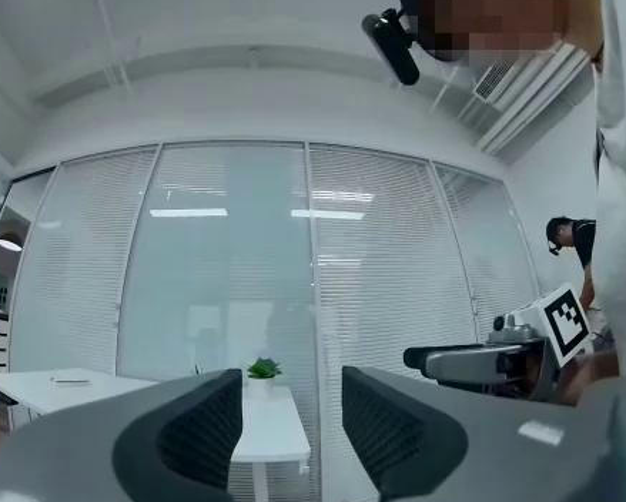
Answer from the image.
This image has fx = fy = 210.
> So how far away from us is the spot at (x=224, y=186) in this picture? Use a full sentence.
The photo places the spot at (x=224, y=186) at a depth of 127.5 cm.
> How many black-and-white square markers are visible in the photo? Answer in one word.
One
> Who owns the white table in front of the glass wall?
The photo can't tell.
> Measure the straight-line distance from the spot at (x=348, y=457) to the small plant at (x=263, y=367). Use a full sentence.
The distance of the spot at (x=348, y=457) from the small plant at (x=263, y=367) is about 72.5 cm.
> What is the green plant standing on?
The green plant is in a pot on a white table.
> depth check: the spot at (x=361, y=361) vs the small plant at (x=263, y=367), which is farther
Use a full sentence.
As for the spot at (x=361, y=361) and the small plant at (x=263, y=367), the farther away is the spot at (x=361, y=361).
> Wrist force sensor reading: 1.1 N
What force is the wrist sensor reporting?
1.1 N
